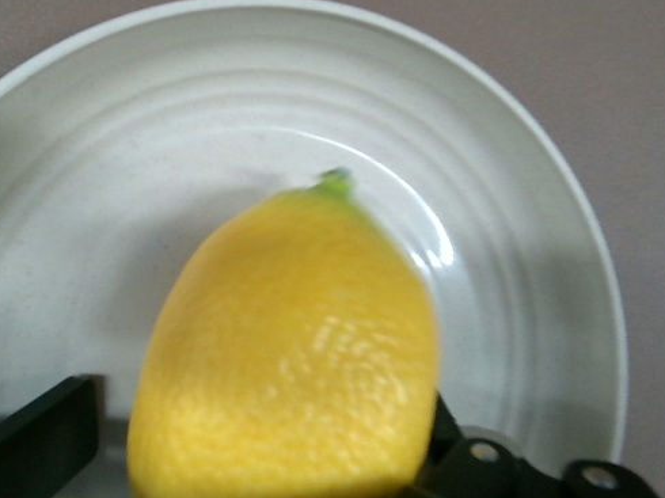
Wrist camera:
I'm aiming for the cream-white plate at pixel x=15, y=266: left or right from here? Left
Report fingertip-to-lemon range. Round it. 0.08 m
Teleop check: in the wrist view, should I jog up or down to line up with the cream-white plate, and how far? Round it. Up: 0.05 m
